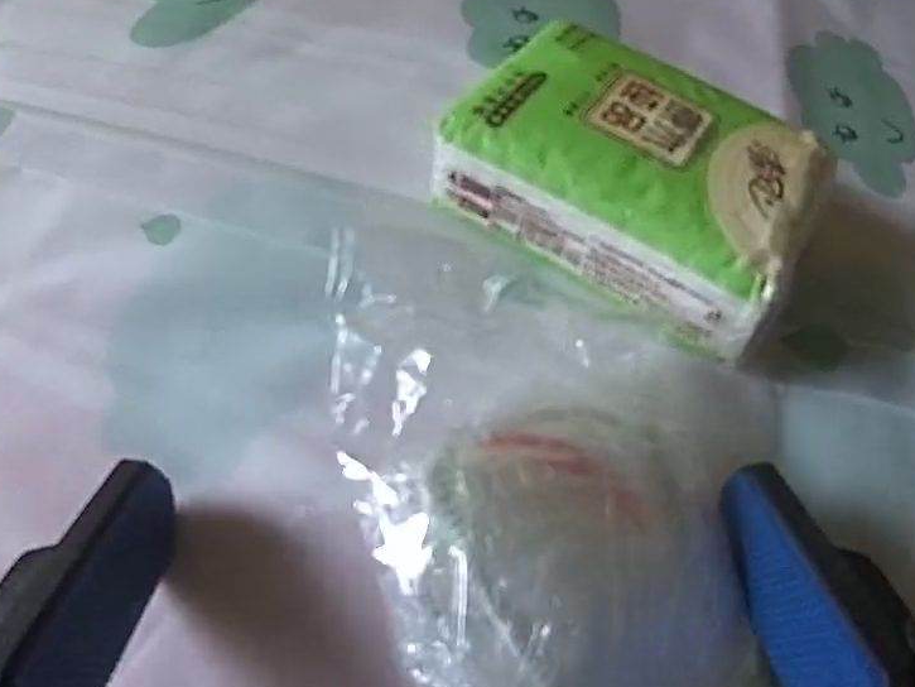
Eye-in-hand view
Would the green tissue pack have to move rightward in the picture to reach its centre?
No.
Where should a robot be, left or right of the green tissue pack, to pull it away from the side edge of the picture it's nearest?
Left.
